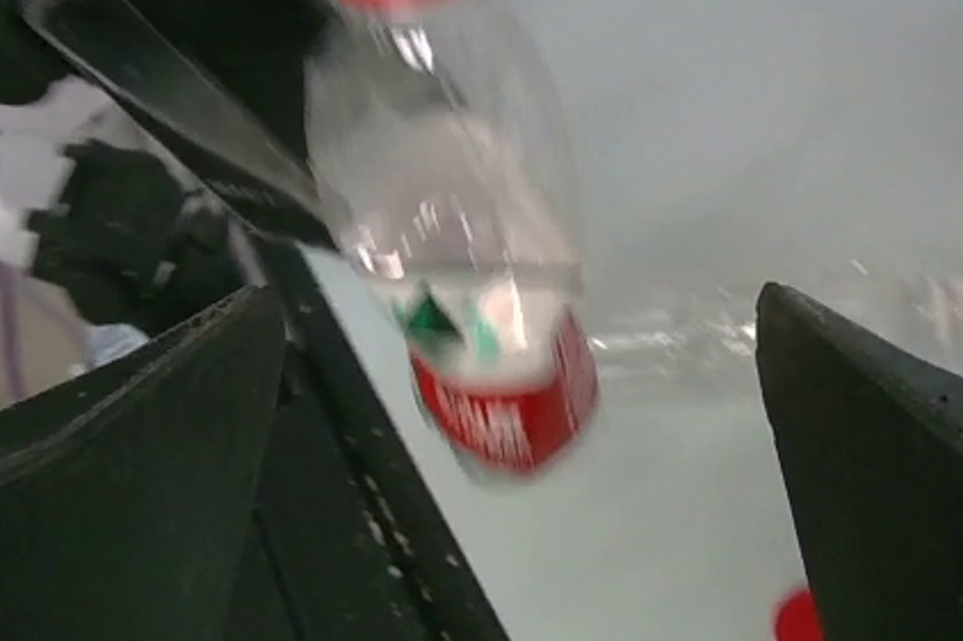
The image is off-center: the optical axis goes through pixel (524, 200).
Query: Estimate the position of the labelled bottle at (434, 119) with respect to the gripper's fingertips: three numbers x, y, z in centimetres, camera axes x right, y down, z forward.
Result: -1.8, -3.4, 4.8
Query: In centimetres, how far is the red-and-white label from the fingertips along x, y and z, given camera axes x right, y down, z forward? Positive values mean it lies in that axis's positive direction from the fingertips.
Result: 0.0, 4.0, 6.6
